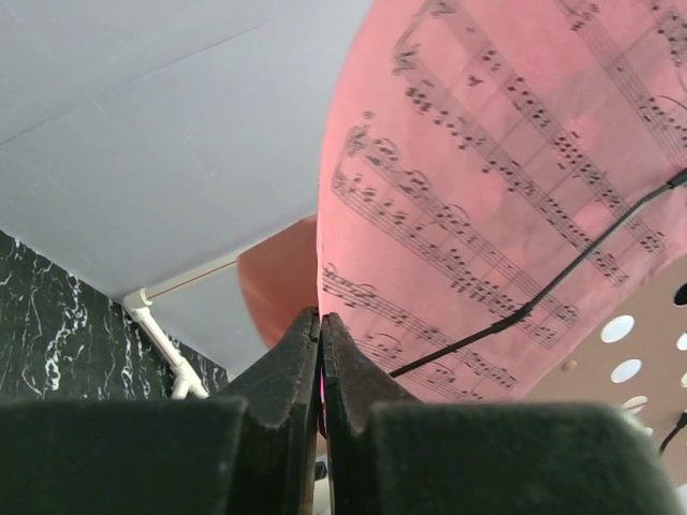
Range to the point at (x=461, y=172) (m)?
Approximately 0.186 m.
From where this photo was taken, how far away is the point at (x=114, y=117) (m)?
About 0.556 m.
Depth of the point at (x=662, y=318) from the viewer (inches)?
Maybe 10.7 in.
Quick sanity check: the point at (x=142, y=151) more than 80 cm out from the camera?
No
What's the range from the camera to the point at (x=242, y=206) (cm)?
Approximately 73.6 cm.
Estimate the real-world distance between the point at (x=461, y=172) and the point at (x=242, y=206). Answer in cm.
That's roughly 59.0 cm.
